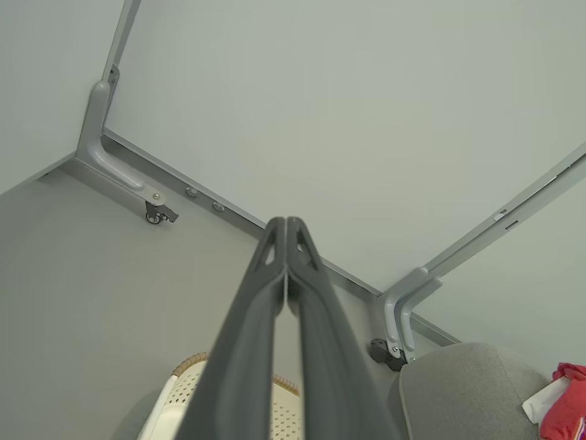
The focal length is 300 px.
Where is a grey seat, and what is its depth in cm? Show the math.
Location: (459, 393)
Opposite edges: (389, 391), (536, 391)
Size in pixels = 536 - 389 = 147 px
Actual size ~ 27.4 cm
Distance = focal length * actual size / size in pixels = 300 * 27.4 / 147 = 55.9 cm
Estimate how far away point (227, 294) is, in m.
0.706
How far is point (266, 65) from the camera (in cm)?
62.1
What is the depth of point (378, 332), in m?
0.931
